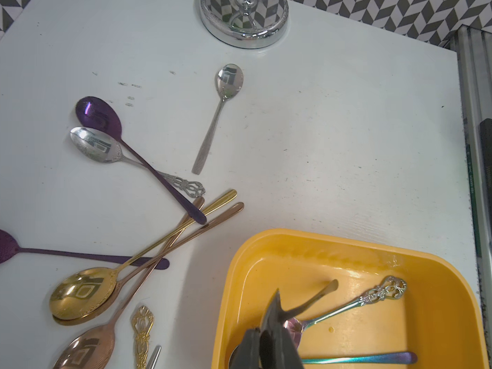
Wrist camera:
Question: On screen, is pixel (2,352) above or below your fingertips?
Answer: below

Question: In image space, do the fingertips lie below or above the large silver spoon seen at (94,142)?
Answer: below

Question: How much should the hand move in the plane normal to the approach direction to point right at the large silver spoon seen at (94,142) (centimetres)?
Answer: 19.1 centimetres left; 1.7 centimetres up

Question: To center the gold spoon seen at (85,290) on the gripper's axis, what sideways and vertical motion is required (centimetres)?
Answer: 16.5 centimetres left; 9.1 centimetres down

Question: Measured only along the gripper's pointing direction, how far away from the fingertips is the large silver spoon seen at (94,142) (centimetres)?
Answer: around 21.8 centimetres

